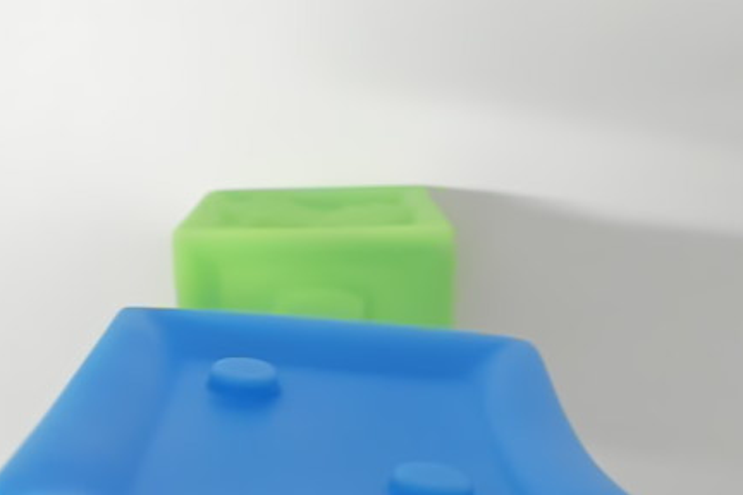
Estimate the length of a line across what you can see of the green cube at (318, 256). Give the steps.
Real size ≈ 5.3 cm
Endpoints: (174, 256), (453, 256)
Size in pixels = 453 − 174 = 279 px
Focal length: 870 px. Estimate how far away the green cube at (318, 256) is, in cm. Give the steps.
Depth = focal length × real size / size in pixels = 870 × 5.3 / 279 = 16.5 cm
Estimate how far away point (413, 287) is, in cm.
16.7
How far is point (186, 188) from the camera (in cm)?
21.0
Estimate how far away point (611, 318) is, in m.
0.219
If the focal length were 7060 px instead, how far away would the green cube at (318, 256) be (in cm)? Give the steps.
Depth = focal length × real size / size in pixels = 7060 × 5.3 / 279 = 134.1 cm
